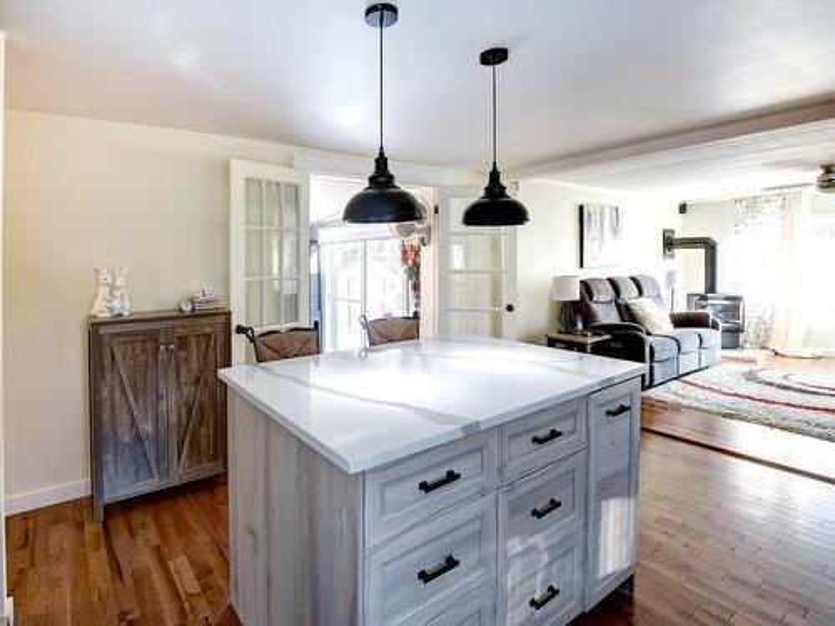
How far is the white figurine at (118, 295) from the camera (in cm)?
279.3
